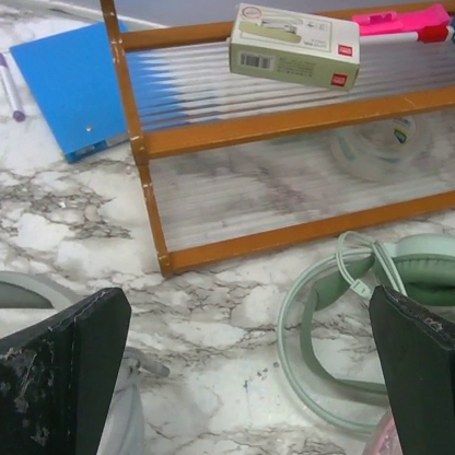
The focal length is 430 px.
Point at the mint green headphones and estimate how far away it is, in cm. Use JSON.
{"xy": [436, 269], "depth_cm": 40.2}
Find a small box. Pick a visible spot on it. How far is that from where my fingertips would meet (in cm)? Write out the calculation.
Where the fingertips would meet: pixel (244, 299), depth ≈ 14.9 cm
Small box: pixel (281, 45), depth ≈ 36.3 cm
Forward = object depth - fingertip depth = 36.3 - 14.9 = 21.4 cm
Right of the fingertips ≈ 2.3 cm
Down from the fingertips ≈ -18.7 cm
Straight-line distance = √(forward² + right² + down²) = √(21.4² + 2.3² + (-18.7)²) = 28.5 cm
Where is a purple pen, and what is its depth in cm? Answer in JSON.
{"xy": [7, 78], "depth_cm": 55.4}
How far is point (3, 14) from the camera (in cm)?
61.9
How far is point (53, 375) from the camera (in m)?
0.100
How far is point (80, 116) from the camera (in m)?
0.525
